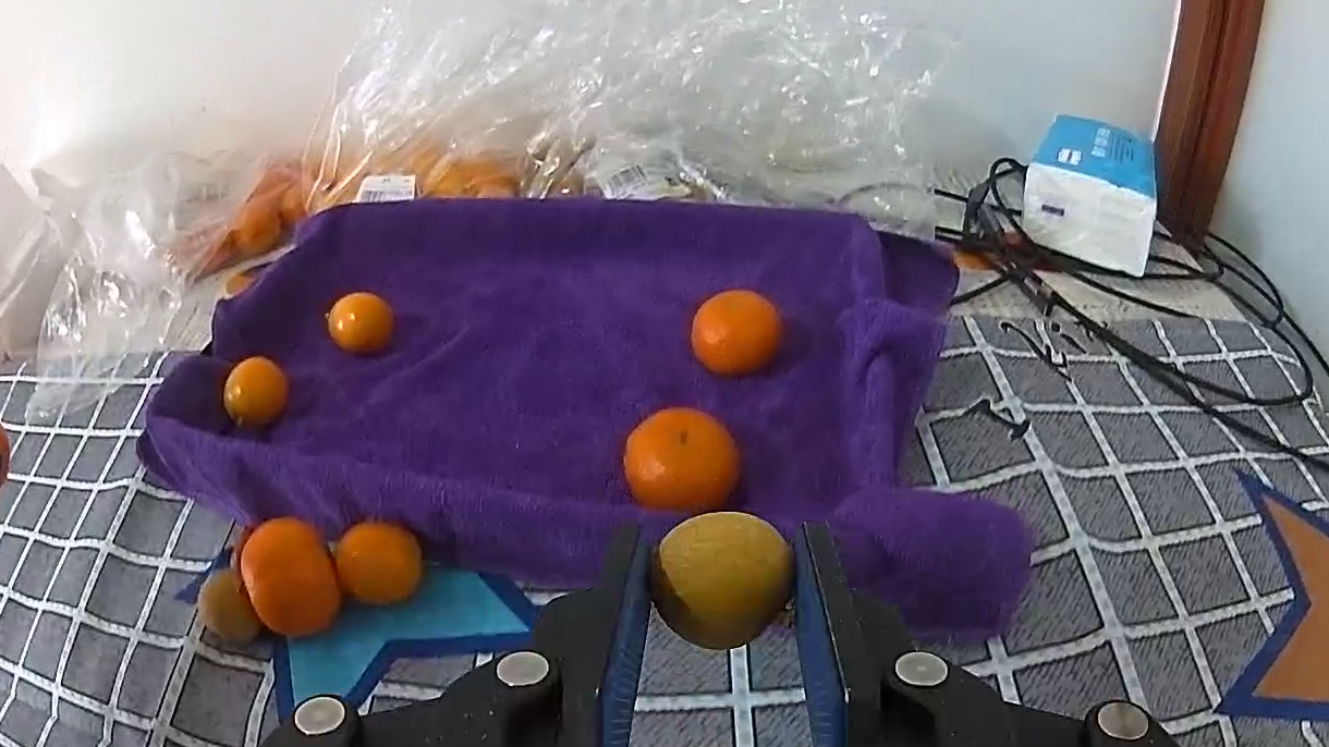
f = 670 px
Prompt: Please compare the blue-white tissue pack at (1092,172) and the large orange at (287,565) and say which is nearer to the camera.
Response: Looks like the large orange.

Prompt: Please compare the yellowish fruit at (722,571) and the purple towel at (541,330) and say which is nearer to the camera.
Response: Looks like the yellowish fruit.

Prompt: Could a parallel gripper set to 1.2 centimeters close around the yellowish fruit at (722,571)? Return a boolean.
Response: false

